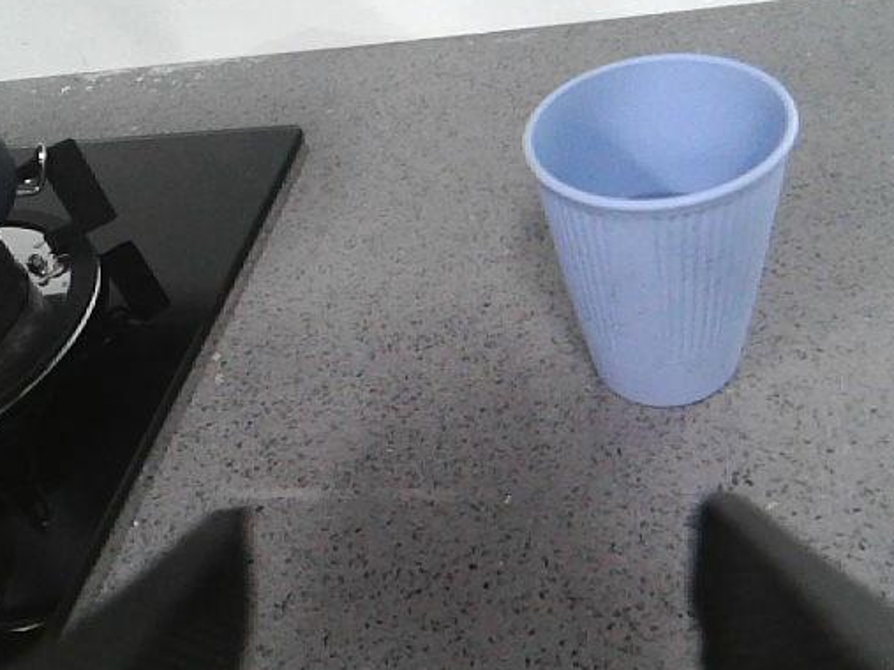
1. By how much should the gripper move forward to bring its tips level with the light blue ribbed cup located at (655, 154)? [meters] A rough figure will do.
0.22
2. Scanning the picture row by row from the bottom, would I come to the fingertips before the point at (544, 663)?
no
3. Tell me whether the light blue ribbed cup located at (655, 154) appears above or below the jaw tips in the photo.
above
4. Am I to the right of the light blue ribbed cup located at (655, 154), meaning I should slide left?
no
